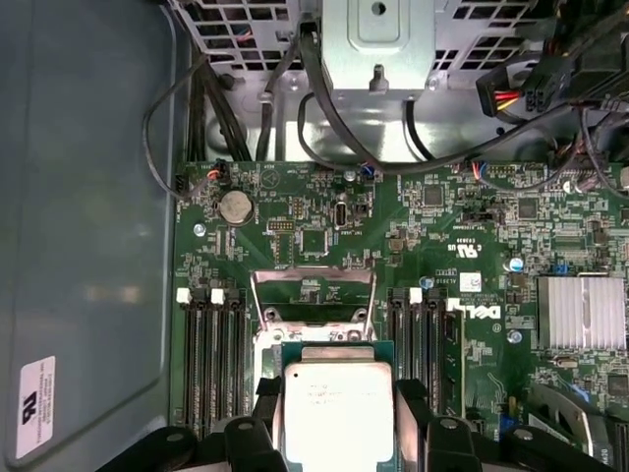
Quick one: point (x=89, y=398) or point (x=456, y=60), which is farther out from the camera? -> point (x=456, y=60)
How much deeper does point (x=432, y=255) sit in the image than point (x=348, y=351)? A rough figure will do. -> about 3 in
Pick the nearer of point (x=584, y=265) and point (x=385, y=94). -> point (x=385, y=94)
